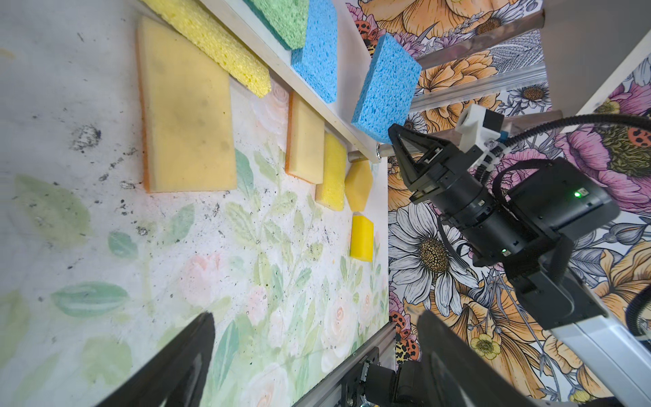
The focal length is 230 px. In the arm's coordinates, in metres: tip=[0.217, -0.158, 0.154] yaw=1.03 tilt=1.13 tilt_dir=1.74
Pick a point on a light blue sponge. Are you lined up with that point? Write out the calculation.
Light blue sponge: at (315, 58)
Spot straight below the gripper: (147, 288)
Error right in the picture ≈ 0.100 m
Error up in the picture ≈ 0.209 m
Picture right, in the arm's axes = (cos(yaw), sin(yaw)) = (cos(1.03), sin(1.03)) = (0.515, 0.857)
Picture up, in the arm's axes = (-sin(yaw), cos(yaw)) = (-0.857, 0.515)
Move = error right × picture right + error up × picture up = 0.100 × (0.515, 0.857) + 0.209 × (-0.857, 0.515) = (-0.128, 0.193) m
Goal = tip + move = (0.217, -0.158) + (-0.128, 0.193) = (0.089, 0.035) m
Distance to move = √((-0.128)² + 0.193²) = 0.232 m
Lined up (within 0.02 m)? 0.232 ≥ 0.02, so no
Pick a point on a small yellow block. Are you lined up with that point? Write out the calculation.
Small yellow block: at (362, 225)
Spot straight below the gripper: (147, 288)
Error right in the picture ≈ 0.389 m
Error up in the picture ≈ 0.056 m
Picture right, in the arm's axes = (cos(yaw), sin(yaw)) = (cos(1.03), sin(1.03)) = (0.515, 0.857)
Picture up, in the arm's axes = (-sin(yaw), cos(yaw)) = (-0.857, 0.515)
Move = error right × picture right + error up × picture up = 0.389 × (0.515, 0.857) + 0.056 × (-0.857, 0.515) = (0.152, 0.362) m
Goal = tip + move = (0.217, -0.158) + (0.152, 0.362) = (0.369, 0.204) m
Distance to move = √(0.152² + 0.362²) = 0.393 m
Lined up (within 0.02 m)? 0.393 ≥ 0.02, so no
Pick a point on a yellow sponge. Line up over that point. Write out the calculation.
Yellow sponge: at (329, 195)
Spot straight below the gripper: (147, 288)
Error right in the picture ≈ 0.243 m
Error up in the picture ≈ 0.097 m
Picture right, in the arm's axes = (cos(yaw), sin(yaw)) = (cos(1.03), sin(1.03)) = (0.515, 0.857)
Picture up, in the arm's axes = (-sin(yaw), cos(yaw)) = (-0.857, 0.515)
Move = error right × picture right + error up × picture up = 0.243 × (0.515, 0.857) + 0.097 × (-0.857, 0.515) = (0.042, 0.258) m
Goal = tip + move = (0.217, -0.158) + (0.042, 0.258) = (0.259, 0.100) m
Distance to move = √(0.042² + 0.258²) = 0.261 m
Lined up before the move (within 0.02 m)? 0.261 ≥ 0.02, so no
